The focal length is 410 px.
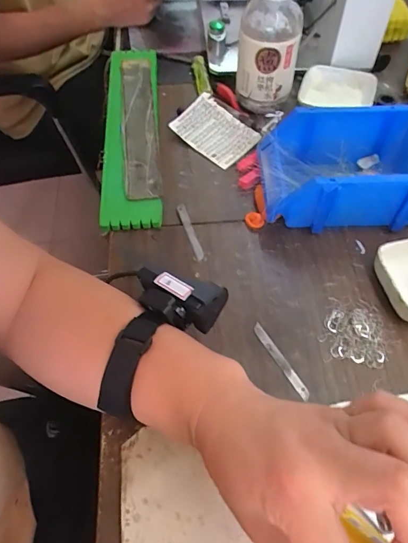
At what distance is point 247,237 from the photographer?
46.1 centimetres

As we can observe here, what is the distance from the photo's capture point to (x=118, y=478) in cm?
32.6

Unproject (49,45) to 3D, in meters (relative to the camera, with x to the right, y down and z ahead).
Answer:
(-0.281, -0.412, 0.751)

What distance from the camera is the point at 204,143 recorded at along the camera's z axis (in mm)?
539

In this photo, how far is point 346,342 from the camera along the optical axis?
0.389m

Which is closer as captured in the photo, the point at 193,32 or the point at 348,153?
the point at 348,153

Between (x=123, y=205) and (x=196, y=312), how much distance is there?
19.3 cm

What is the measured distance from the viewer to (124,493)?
0.319 m

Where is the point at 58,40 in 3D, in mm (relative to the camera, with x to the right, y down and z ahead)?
(-262, -417, 747)

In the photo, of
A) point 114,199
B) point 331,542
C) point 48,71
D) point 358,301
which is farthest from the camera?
point 48,71

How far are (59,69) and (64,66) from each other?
1.1 cm

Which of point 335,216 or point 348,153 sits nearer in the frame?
point 335,216

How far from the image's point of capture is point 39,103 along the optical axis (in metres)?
0.706

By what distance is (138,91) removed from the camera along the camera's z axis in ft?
1.821

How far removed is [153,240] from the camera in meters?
0.455

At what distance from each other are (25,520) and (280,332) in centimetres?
28.7

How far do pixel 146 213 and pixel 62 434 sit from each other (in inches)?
10.04

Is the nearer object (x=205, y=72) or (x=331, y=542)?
(x=331, y=542)

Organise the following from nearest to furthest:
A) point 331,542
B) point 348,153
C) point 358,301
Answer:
point 331,542, point 358,301, point 348,153

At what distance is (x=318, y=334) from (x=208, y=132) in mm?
304

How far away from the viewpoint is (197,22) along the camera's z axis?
659 mm

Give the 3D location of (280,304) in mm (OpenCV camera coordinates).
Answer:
(77, 33, 412)

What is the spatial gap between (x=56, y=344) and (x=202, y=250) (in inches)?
7.25
